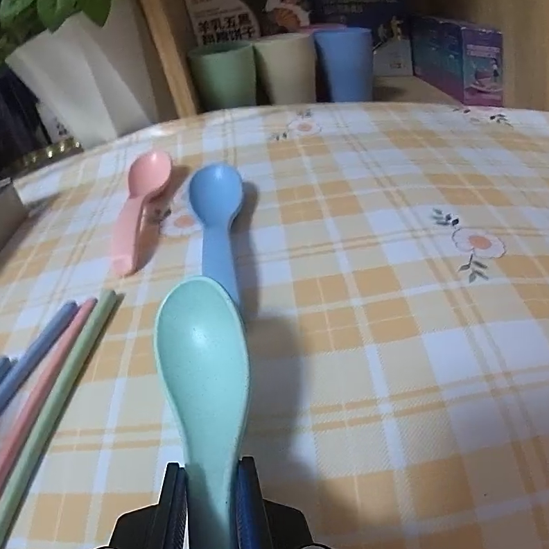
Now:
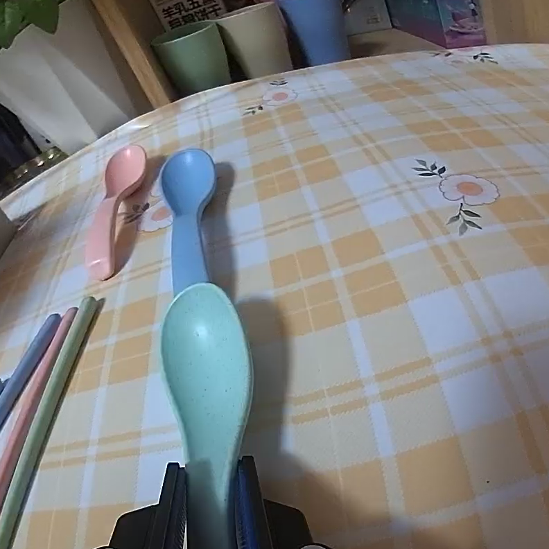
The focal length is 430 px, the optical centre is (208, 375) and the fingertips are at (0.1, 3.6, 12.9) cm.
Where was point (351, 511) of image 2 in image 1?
[356, 515]
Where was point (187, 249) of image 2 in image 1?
[219, 260]
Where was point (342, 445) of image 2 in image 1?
[355, 455]
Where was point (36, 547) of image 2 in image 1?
[42, 529]
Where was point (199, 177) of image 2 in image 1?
[228, 192]
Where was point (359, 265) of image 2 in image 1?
[378, 296]
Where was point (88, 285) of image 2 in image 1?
[107, 279]
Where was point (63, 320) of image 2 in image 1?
[81, 309]
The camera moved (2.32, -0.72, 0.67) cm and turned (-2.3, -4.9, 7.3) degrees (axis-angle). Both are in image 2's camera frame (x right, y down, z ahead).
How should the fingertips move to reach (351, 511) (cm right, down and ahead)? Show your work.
Match in image 1: (356, 515)
Lens distortion: too large to triangulate
Depth by eye ≈ 10.9 cm
Right of the camera ≈ 3.9 cm
Down from the camera ≈ 3.7 cm
Offset = (right, down, depth) − fingertips = (3.9, 3.7, 10.9) − (0.1, 3.6, 12.9) = (3.8, 0.1, -2.0) cm
Between the fingers? maybe
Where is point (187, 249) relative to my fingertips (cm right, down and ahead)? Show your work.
Match in image 1: (219, 260)
Lens distortion: small
Without the rotation = (219, 260) rotated by (2.3, 4.9, -7.3) degrees = (240, 238)
Parallax in x = 240 − 187 = 53 px
Pixels from centre = 240 − 208 = 32 px
Depth = (focal length × move right − pixels from centre × move ahead) / parallax = (430 × 2.32 − 32 × 0.67) / 53 = (997.6 − 21.44) / 53 = 976.16 / 53 = 18.4 cm
Right of the camera = (x − centre x) × depth / focal length = (187 − 208) × 18.4 / 430 = -0.9 cm
Down from the camera = (y − centre y) × depth / focal length = (249 − 375) × 18.4 / 430 = -5.4 cm
Offset = (right, down, depth) − fingertips = (-0.9, -5.4, 18.4) − (0.1, 3.6, 12.9) = (-1.0, -9.0, 5.5) cm
Between the fingers? no
